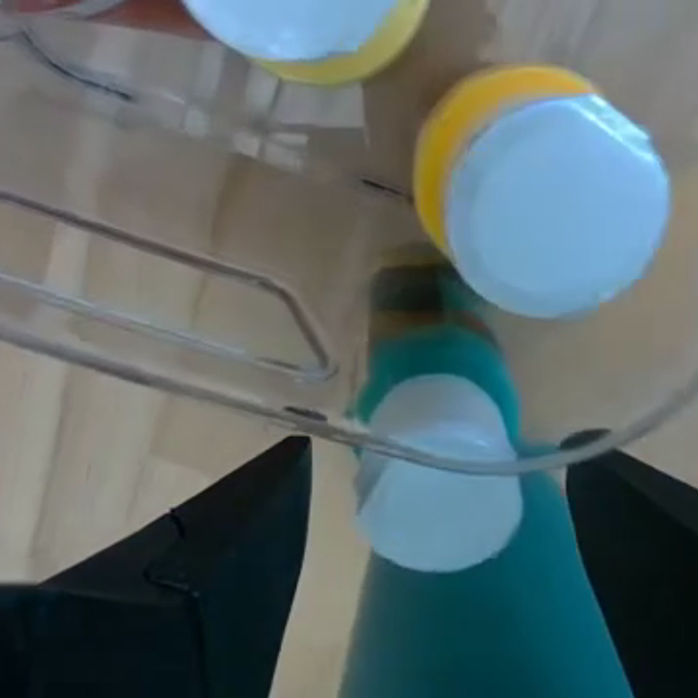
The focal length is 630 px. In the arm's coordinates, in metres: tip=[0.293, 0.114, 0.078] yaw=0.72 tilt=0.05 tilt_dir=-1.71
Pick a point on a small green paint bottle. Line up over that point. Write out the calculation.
Small green paint bottle: at (421, 483)
Where the gripper would land: (438, 464)
Offset right in the picture ≈ -0.003 m
Offset up in the picture ≈ 0.004 m
Picture right, in the arm's axes = (cos(yaw), sin(yaw)) = (cos(0.72), sin(0.72)) = (0.752, 0.659)
Picture up, in the arm's axes = (-sin(yaw), cos(yaw)) = (-0.659, 0.752)
Move = offset right × picture right + offset up × picture up = -0.003 × (0.752, 0.659) + 0.004 × (-0.659, 0.752) = (-0.005, 0.001) m
Goal = tip + move = (0.293, 0.114) + (-0.005, 0.001) = (0.288, 0.115) m
Length of the move = √((-0.005)² + 0.001²) = 0.005 m
Lined up before moving (within 0.02 m)? 0.005 < 0.02, so yes
